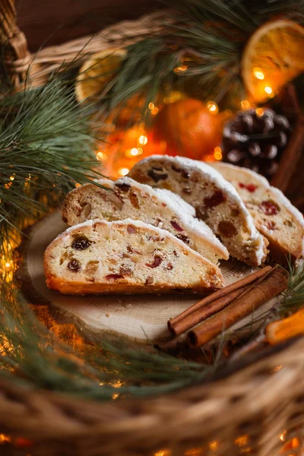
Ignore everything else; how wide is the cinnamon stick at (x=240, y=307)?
0.013 meters
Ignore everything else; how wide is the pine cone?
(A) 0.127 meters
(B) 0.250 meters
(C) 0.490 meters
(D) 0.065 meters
D
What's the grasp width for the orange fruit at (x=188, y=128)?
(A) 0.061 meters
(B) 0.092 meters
A
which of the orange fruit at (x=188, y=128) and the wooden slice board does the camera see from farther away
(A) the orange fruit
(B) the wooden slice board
A
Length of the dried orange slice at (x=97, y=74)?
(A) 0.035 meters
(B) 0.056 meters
B
